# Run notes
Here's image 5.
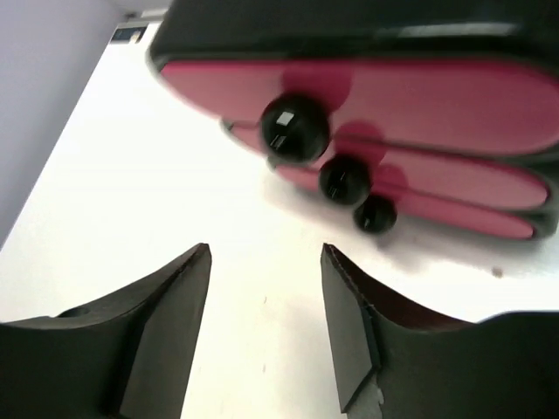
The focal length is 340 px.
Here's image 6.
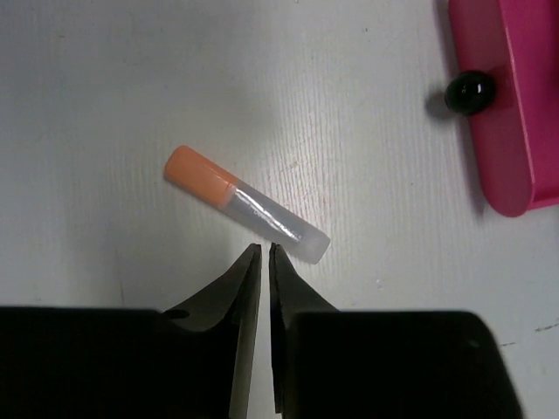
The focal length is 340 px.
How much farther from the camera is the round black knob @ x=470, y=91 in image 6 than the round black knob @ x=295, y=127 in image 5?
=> 9.2 cm
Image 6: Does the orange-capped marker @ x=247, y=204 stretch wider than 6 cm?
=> no
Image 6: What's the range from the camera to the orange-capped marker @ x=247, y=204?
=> ~22.2 cm
